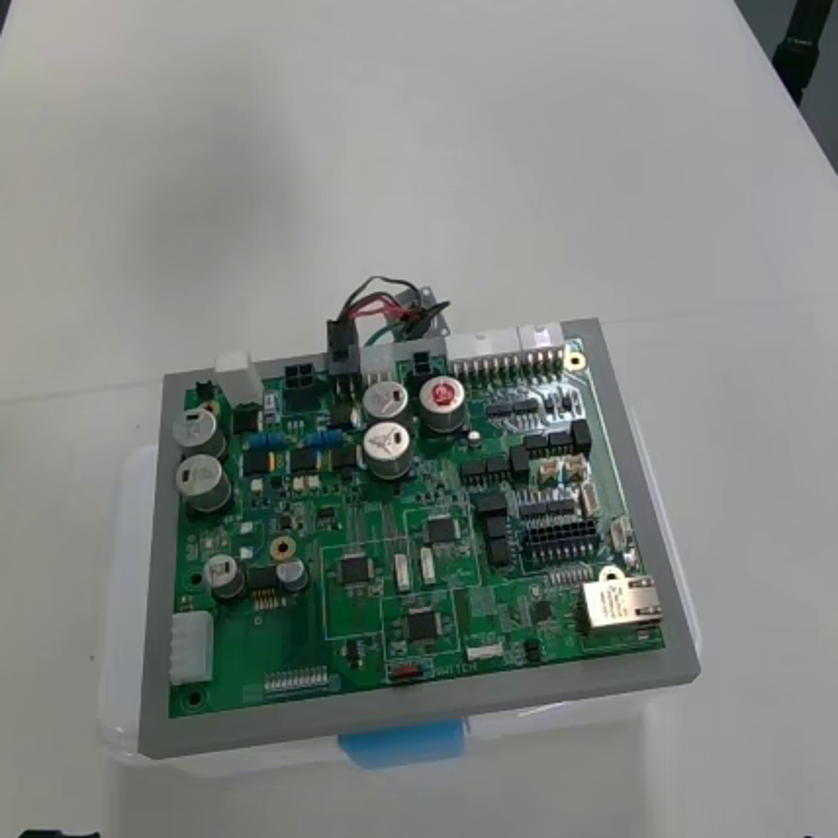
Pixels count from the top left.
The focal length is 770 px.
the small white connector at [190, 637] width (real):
1.5 centimeters
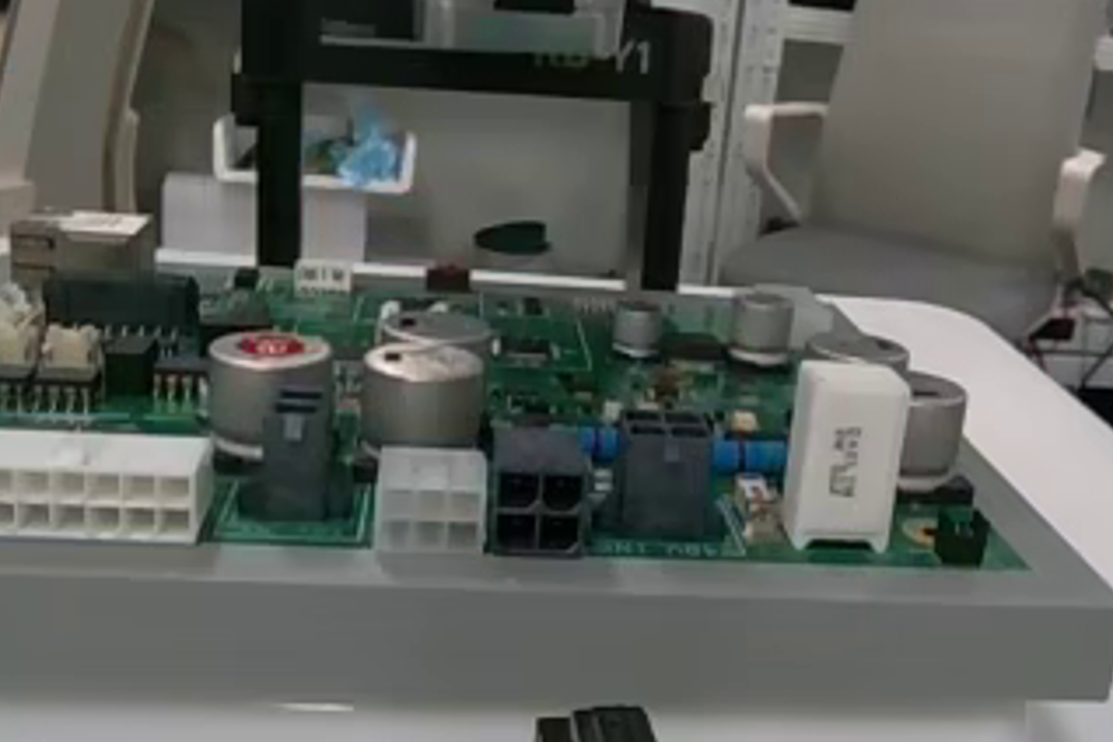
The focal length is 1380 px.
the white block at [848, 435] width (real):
1.6 centimeters
